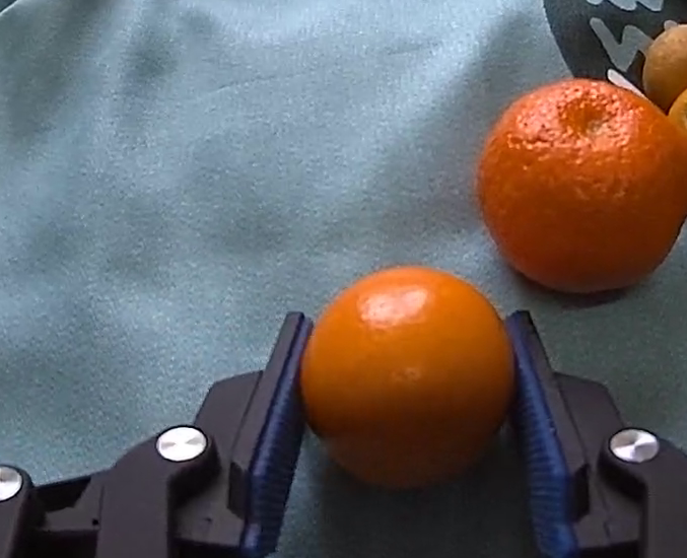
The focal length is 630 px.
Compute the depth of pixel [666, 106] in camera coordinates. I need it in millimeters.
about 146 millimetres
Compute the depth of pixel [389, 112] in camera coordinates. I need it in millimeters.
about 153 millimetres
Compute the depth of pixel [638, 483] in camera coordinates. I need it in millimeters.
about 73 millimetres
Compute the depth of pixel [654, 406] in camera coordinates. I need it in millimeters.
about 117 millimetres
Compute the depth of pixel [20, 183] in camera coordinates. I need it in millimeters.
about 157 millimetres
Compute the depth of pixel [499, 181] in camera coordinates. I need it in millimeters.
about 117 millimetres
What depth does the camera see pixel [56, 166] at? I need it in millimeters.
about 157 millimetres
